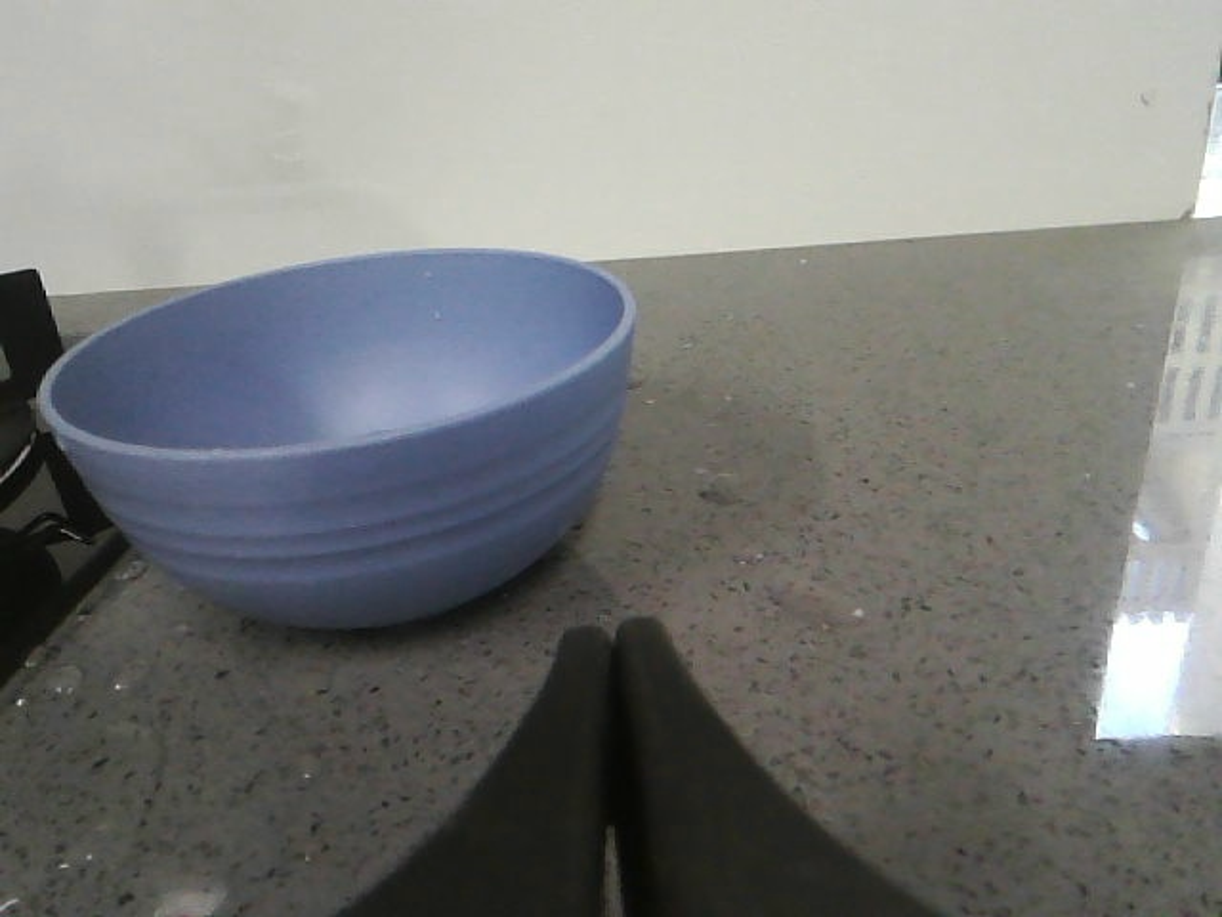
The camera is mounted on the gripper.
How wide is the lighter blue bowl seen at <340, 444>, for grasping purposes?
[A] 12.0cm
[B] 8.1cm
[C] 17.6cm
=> A
